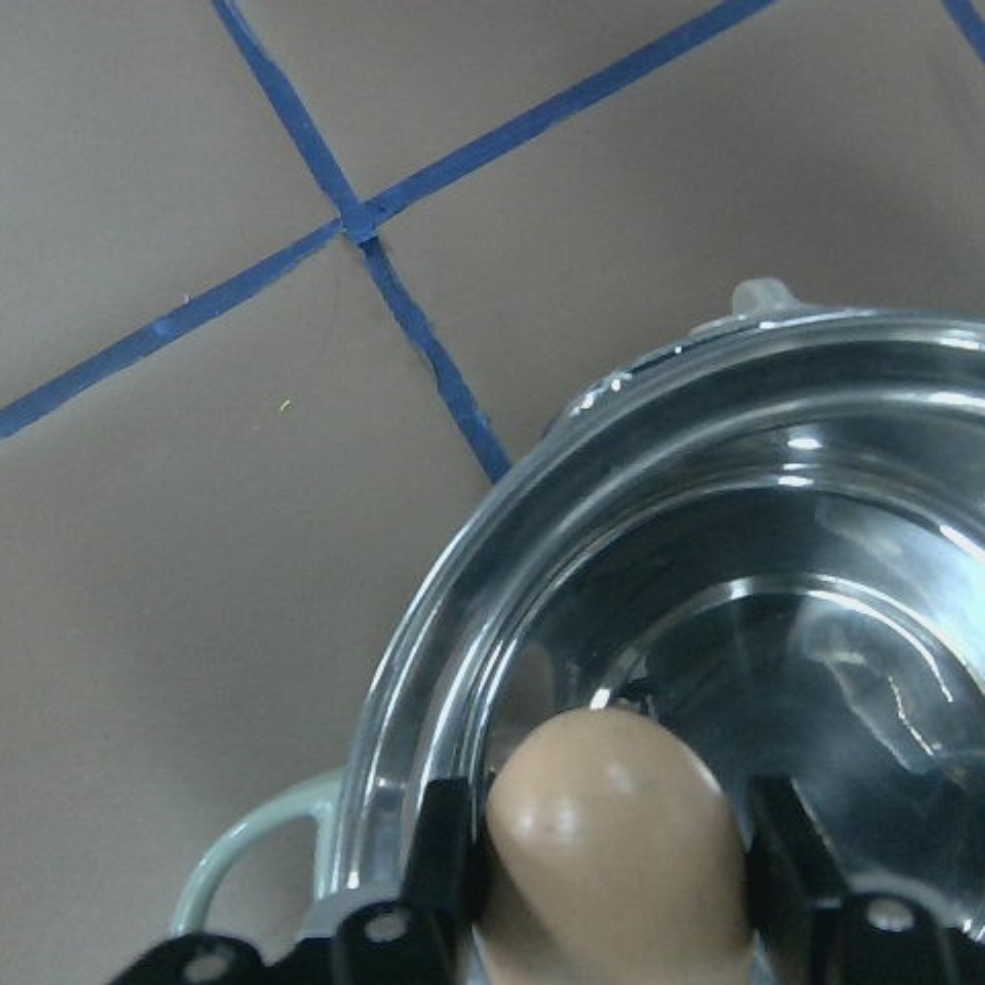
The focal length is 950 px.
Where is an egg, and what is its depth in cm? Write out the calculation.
Location: (616, 860)
Endpoints: (489, 847), (741, 847)
Size in the image = 741 - 489 = 252 px
True size ~ 3.8 cm
Depth = focal length * true size / size in the image = 950 * 3.8 / 252 = 14.3 cm
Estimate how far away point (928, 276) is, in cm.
34.1
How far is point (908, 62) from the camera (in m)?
0.352
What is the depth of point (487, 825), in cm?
14.8
